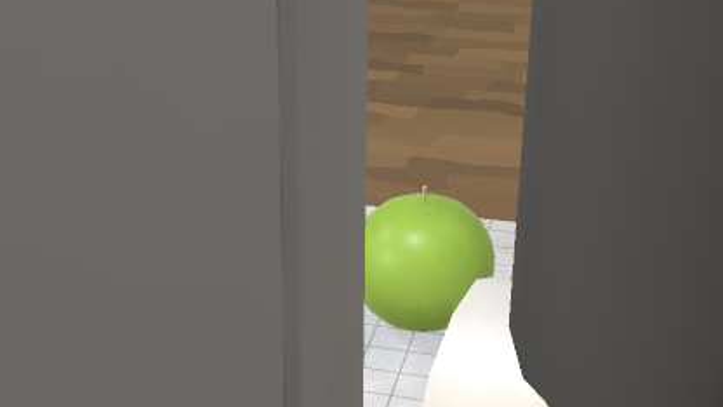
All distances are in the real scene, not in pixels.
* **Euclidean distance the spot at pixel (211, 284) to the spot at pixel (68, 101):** 2.1 in
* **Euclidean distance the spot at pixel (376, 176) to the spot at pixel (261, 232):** 87.2 in
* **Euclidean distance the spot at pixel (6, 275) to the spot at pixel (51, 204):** 0.9 in
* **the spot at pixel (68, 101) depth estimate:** 11.9 in
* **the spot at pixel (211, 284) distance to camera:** 12.6 in
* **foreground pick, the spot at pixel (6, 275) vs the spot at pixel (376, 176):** the spot at pixel (6, 275)
